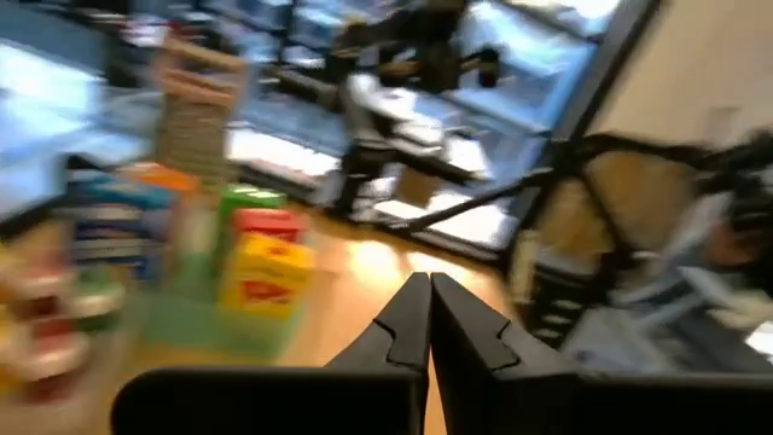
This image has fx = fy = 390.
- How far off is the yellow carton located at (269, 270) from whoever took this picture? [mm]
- The camera is 400 millimetres from the yellow carton located at (269, 270).
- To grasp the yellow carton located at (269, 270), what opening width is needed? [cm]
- Approximately 8.3 centimetres.
